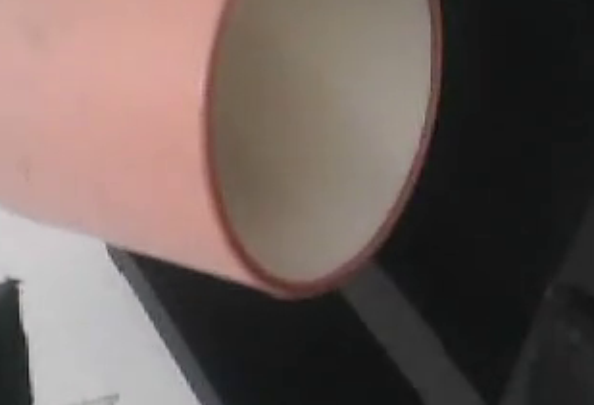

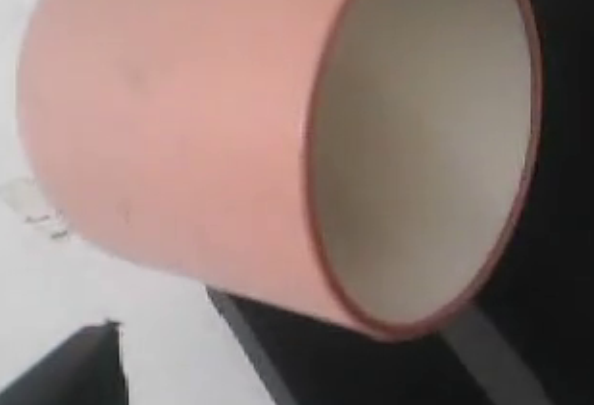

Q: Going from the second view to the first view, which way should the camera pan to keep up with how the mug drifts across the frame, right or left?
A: Left.
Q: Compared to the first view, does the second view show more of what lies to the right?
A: No.
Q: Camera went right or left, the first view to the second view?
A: Left.
